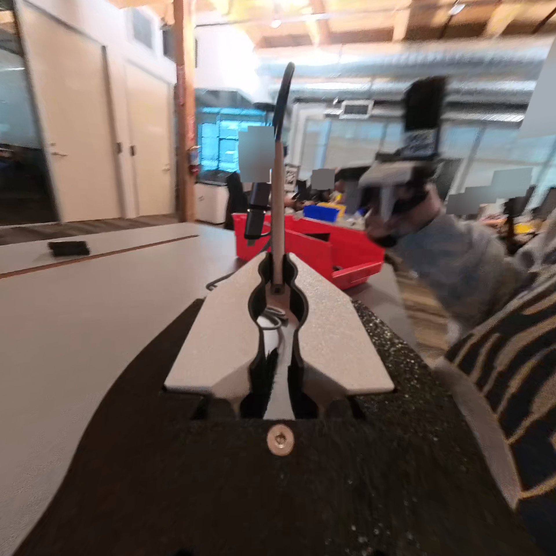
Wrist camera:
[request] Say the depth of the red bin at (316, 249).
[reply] about 392 millimetres
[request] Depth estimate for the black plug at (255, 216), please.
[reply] about 218 millimetres
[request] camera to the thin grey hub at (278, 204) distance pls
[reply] about 134 millimetres
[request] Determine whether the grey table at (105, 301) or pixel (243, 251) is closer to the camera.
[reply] the grey table at (105, 301)
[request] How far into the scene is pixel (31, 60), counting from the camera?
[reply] about 2681 millimetres
